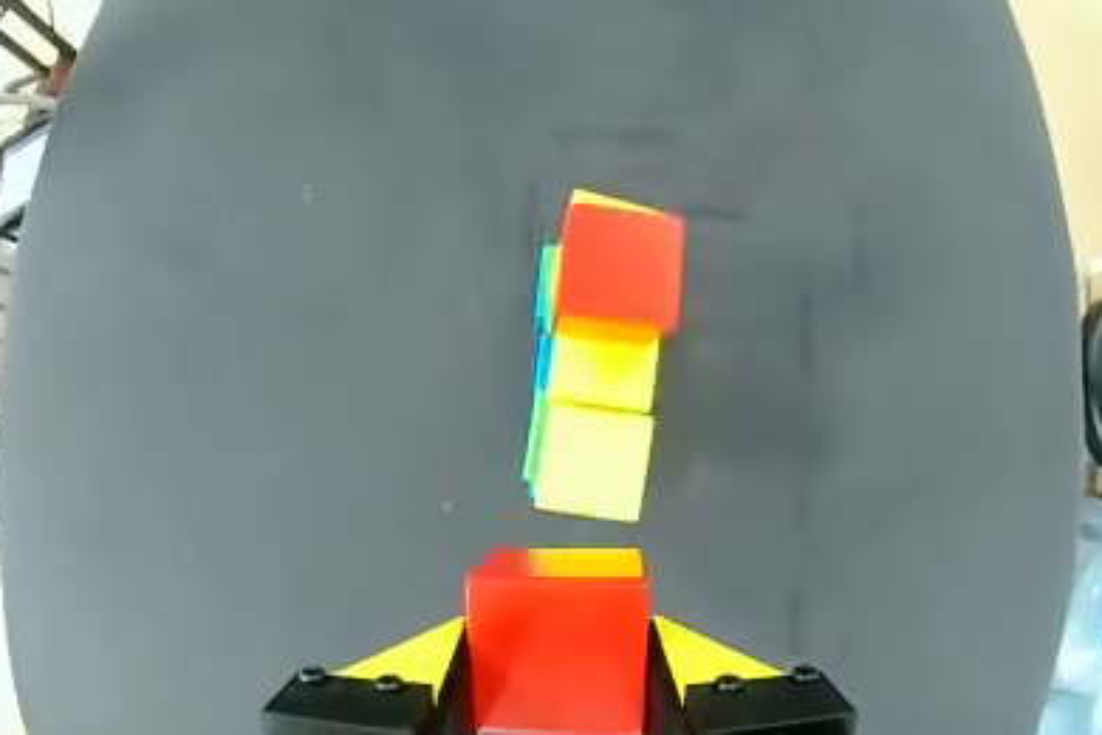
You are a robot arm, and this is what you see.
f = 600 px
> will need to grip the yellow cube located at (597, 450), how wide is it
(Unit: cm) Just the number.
3.0
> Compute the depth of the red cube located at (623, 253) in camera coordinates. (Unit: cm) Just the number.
14.2
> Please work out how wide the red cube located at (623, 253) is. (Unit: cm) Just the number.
2.9
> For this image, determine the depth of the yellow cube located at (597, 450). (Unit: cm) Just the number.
16.8
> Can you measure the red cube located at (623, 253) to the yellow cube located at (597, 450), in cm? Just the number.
5.6
